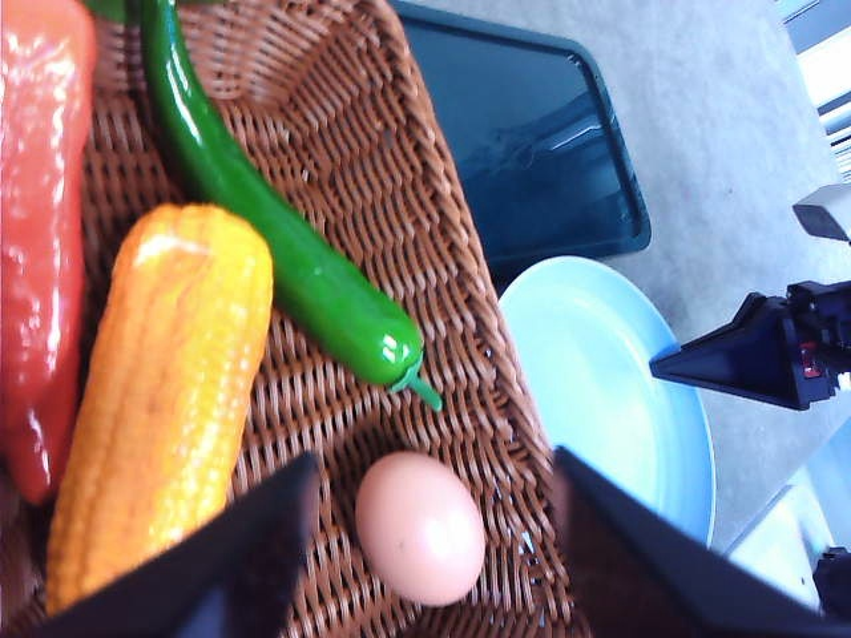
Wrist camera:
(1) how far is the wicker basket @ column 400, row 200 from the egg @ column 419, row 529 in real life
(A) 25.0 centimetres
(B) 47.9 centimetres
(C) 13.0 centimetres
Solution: C
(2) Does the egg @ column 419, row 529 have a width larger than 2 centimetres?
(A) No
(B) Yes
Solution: B
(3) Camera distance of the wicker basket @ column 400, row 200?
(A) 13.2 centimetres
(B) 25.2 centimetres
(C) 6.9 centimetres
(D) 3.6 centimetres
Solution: B
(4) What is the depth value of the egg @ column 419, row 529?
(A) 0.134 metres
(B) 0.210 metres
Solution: B
